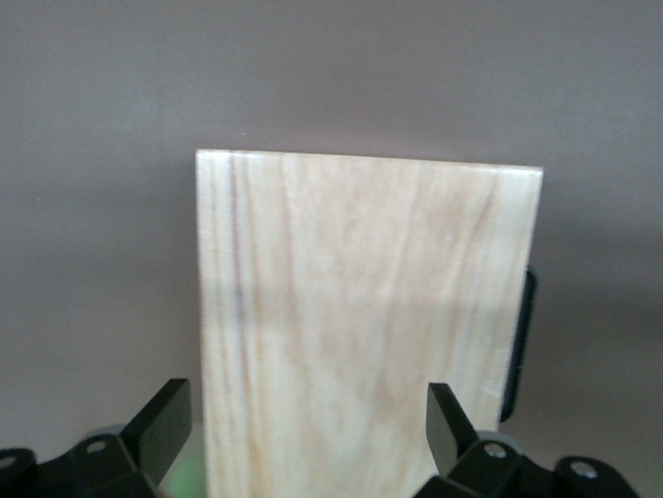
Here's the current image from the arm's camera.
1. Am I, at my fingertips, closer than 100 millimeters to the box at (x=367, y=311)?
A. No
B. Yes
A. No
